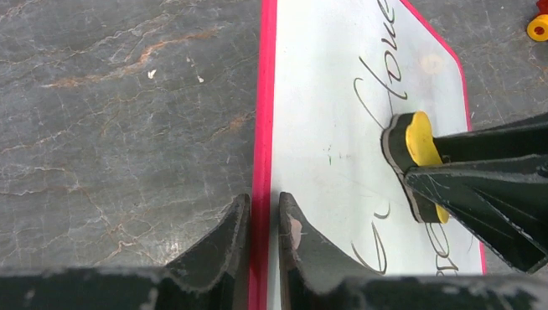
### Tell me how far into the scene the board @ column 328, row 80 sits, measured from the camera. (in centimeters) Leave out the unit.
19.0

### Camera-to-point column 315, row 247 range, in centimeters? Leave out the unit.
9.0

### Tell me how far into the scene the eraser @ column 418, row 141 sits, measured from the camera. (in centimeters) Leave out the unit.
22.2

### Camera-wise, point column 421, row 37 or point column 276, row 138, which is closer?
point column 276, row 138

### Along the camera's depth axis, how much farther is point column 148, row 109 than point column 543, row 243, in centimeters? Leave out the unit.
16.6

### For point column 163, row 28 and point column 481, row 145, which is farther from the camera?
point column 163, row 28

